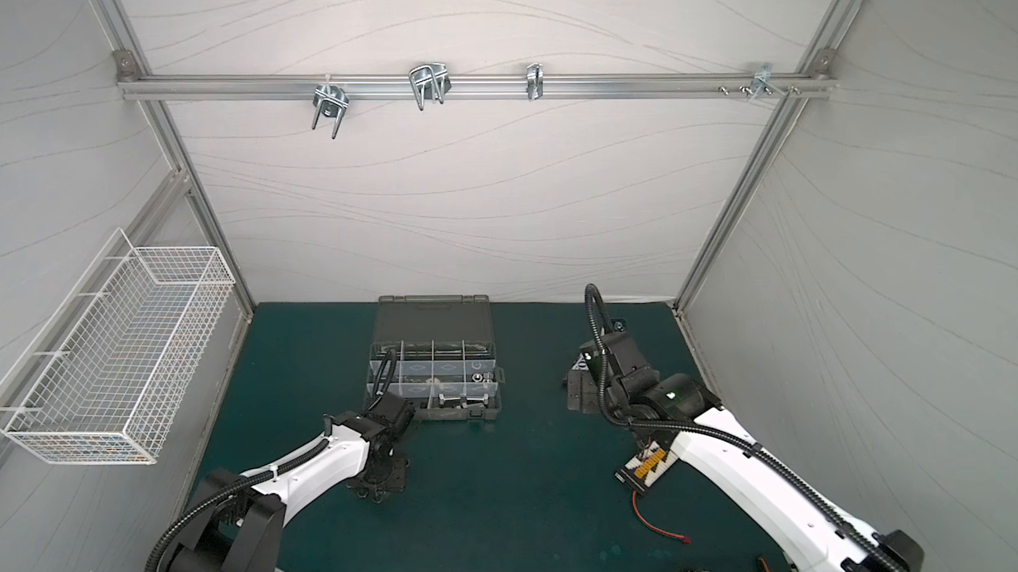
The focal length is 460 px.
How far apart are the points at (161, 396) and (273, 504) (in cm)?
28.9
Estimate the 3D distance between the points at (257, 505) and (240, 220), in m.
0.826
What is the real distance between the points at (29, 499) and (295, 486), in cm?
40.9
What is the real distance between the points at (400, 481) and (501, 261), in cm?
63.4
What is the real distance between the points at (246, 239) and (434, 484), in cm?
73.4
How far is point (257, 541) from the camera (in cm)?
43.3
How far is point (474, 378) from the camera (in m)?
1.079
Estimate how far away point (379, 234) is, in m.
1.102
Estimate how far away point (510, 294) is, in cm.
124.9
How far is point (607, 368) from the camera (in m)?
0.586
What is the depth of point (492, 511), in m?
0.893
